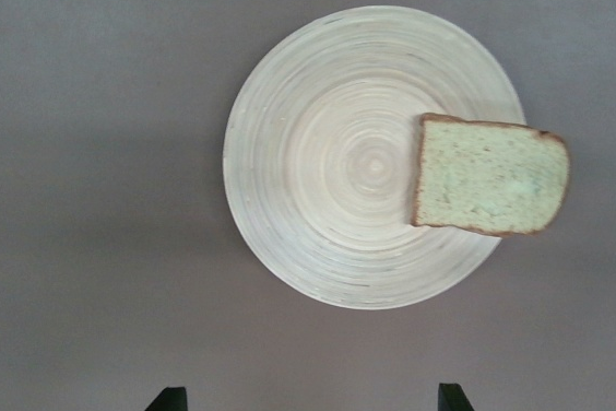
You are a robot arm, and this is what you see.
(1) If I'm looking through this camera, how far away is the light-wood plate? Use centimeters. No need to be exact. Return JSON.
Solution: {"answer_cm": 46}
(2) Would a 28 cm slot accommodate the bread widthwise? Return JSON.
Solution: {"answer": true}
